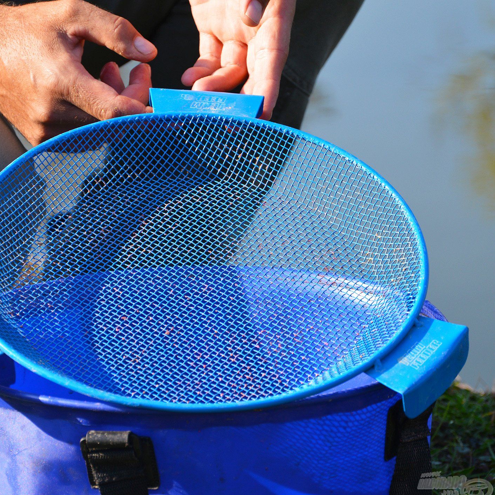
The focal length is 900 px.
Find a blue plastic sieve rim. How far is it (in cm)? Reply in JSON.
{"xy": [187, 406], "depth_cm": 52.0}
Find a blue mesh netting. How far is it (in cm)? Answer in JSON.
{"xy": [189, 262], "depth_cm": 71.9}
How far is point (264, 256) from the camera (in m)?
0.726
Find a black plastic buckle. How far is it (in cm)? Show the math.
Pixel: (119, 457)
Opposite edges: (81, 449), (157, 466)
Size in pixels = sqrt((157 - 81)^2 + (466 - 449)^2) = 78 px
Physical size: about 4.8 cm
Distance = focal length * physical size / size in pixels = 900 * 4.8 / 78 = 55.4 cm
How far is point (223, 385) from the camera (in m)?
0.597
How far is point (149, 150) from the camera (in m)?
0.691
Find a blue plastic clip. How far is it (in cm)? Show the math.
Pixel: (205, 102)
Opposite edges: (149, 98), (263, 106)
Size in pixels = sqrt((263 - 149)^2 + (106 - 98)^2) = 114 px
Physical size: about 8.5 cm
Distance = focal length * physical size / size in pixels = 900 * 8.5 / 114 = 67.1 cm
